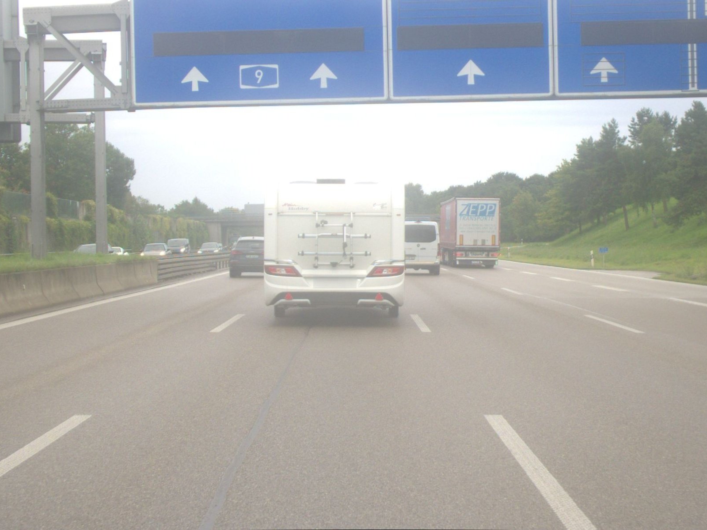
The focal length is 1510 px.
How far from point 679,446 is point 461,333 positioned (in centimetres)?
1337

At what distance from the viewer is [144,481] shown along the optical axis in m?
9.49

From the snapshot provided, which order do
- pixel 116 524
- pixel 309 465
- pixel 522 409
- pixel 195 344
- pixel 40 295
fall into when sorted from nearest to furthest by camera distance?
pixel 116 524, pixel 309 465, pixel 522 409, pixel 195 344, pixel 40 295

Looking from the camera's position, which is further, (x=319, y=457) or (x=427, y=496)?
(x=319, y=457)

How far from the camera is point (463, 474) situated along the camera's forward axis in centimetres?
975

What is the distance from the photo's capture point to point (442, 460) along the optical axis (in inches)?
411

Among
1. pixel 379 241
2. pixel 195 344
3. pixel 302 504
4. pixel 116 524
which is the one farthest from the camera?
pixel 379 241

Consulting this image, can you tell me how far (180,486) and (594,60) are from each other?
32777 mm

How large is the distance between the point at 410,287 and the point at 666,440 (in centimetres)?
1340

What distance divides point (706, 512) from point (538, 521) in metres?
0.98

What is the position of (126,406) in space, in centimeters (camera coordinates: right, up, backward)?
(-205, -128, -1374)

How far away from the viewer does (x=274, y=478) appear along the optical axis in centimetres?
975

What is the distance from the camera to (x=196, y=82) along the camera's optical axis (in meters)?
41.2

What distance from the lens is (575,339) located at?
23307mm

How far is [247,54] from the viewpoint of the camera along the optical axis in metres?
41.1

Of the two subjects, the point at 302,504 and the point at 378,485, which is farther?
the point at 378,485

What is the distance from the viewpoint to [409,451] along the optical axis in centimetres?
1095

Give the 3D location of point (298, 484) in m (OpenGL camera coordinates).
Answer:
(-0.34, -1.36, -9.45)

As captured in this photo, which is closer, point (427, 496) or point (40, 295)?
point (427, 496)

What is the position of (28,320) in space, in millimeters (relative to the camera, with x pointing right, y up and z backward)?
(-5786, -989, -27014)

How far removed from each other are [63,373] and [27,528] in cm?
905

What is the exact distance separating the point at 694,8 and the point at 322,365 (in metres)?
25.3

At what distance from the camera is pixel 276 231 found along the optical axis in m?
24.9
